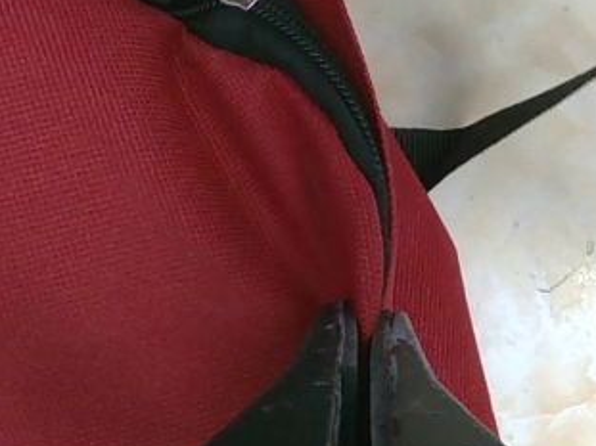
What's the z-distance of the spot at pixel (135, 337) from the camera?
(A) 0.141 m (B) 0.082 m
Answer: (A)
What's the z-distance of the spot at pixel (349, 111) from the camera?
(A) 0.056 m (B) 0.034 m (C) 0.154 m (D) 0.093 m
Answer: (C)
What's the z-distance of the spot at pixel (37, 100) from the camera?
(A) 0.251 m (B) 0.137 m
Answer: (B)
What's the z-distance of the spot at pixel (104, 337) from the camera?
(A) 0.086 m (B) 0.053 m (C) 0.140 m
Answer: (C)
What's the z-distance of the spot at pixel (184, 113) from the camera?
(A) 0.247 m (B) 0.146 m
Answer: (B)
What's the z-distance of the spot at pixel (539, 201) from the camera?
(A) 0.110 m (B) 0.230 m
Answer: (B)
